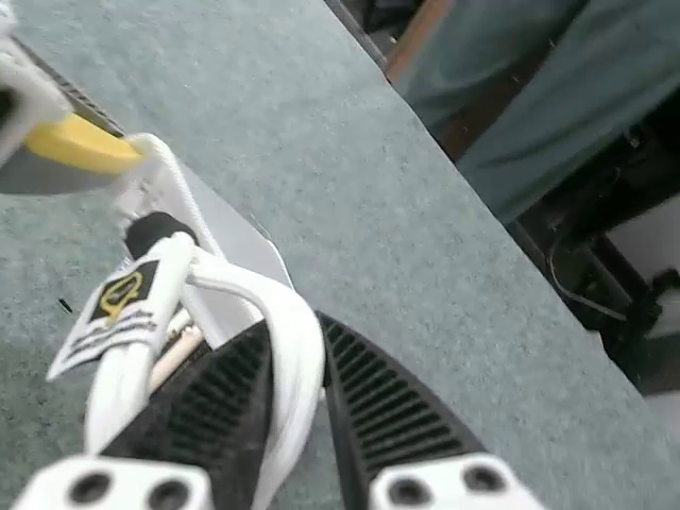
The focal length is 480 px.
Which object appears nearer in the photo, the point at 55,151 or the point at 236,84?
the point at 55,151

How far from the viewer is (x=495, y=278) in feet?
1.685

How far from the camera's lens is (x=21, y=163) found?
0.412ft

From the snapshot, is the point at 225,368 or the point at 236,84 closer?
the point at 225,368

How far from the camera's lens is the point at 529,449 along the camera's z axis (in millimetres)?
435

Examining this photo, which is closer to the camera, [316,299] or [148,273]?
[148,273]

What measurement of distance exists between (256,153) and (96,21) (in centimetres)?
19.8

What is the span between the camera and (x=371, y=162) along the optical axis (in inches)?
20.53

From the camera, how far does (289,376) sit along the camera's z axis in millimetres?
116

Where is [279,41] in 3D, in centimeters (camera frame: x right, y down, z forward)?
(-6.0, -23.5, 55.1)

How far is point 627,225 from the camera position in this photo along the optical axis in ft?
4.940

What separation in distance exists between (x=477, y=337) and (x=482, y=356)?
0.061 ft

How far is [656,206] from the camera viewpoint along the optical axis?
1346mm

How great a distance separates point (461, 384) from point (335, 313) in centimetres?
13.3

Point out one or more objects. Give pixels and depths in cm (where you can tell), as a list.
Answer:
- printed tag (112, 309)
- white pull strap (293, 366): 11.7 cm

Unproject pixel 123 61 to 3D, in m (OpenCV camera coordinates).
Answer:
(-0.197, -0.177, 0.457)

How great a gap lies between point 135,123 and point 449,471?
43.0cm

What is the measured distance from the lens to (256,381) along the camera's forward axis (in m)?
0.104
